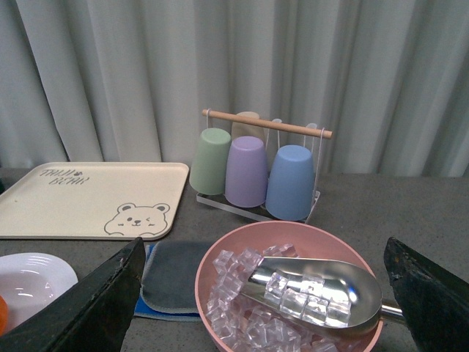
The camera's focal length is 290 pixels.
Query: What is the current distance between the fingertips and the pink bowl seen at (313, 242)?
Result: approximately 317 millimeters
Query: How would you describe where the metal scoop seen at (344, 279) is, relative to the fingers, on all three gripper axes?
Result: 111 millimeters to the right, then 181 millimeters down, then 143 millimeters forward
